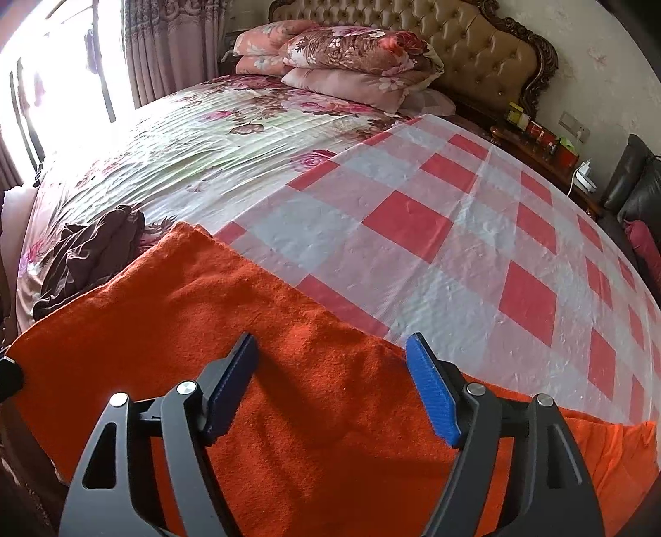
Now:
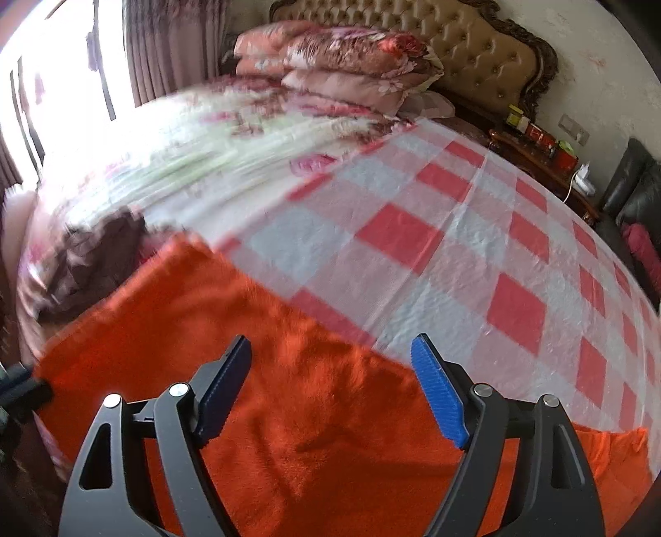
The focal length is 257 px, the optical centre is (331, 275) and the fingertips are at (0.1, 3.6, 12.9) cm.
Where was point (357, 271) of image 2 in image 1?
[366, 259]
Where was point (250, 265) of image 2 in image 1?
[254, 253]
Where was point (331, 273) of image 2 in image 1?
[340, 261]
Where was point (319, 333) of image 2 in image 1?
[329, 322]
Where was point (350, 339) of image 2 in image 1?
[362, 328]
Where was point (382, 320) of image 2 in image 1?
[394, 308]
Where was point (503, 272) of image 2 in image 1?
[513, 261]
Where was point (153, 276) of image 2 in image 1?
[152, 262]
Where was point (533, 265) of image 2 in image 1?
[541, 255]
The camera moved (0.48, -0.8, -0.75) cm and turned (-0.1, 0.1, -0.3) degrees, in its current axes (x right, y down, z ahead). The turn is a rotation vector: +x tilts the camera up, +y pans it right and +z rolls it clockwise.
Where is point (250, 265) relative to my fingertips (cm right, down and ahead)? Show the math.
In image 1: (254, 253)
Lens distortion: small
Corrected for the turn = (254, 253) rotated by (0.1, -0.1, 0.3) degrees = (254, 252)
Parallax in y = 252 − 265 = -13 px
Pixels from centre = 252 − 275 = -23 px
Depth = (focal length × move down − pixels from centre × move ahead) ÷ parallax = (257 × (-0.8) − (-23) × (-0.75)) ÷ (-13) = (-205.6 − 17.25) ÷ (-13) = -222.85 ÷ (-13) = 17.1 cm
Right of the camera ≈ -5.6 cm
Down from the camera ≈ -0.7 cm
Offset = (right, down, depth) − fingertips = (-5.6, -0.7, 17.1) − (0.1, 3.6, 12.9) = (-5.7, -4.3, 4.2) cm
Between the fingers? no
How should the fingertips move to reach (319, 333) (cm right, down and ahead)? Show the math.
In image 1: (329, 322)
Lens distortion: too large to triangulate
Depth by eye ≈ 13.7 cm
Right of the camera = (x − centre x) × depth ÷ focal length = (319 − 331) × 13.7 ÷ 257 = -0.6 cm
Down from the camera = (y − centre y) × depth ÷ focal length = (333 − 275) × 13.7 ÷ 257 = 3.1 cm
Offset = (right, down, depth) − fingertips = (-0.6, 3.1, 13.7) − (0.1, 3.6, 12.9) = (-0.7, -0.5, 0.8) cm
Between the fingers? maybe
